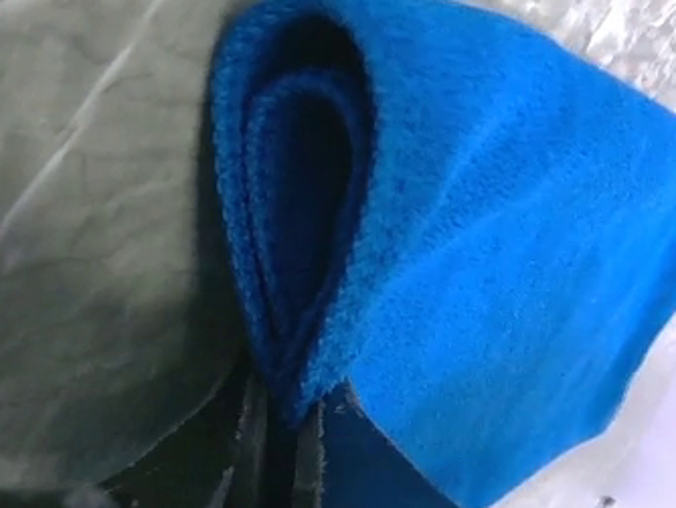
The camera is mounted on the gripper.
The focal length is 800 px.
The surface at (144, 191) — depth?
11.2 cm

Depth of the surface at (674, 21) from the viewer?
25.8 cm

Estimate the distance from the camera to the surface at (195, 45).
10.7 cm

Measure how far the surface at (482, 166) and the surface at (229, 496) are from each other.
10.4 cm

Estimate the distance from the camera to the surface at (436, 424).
21.7 cm

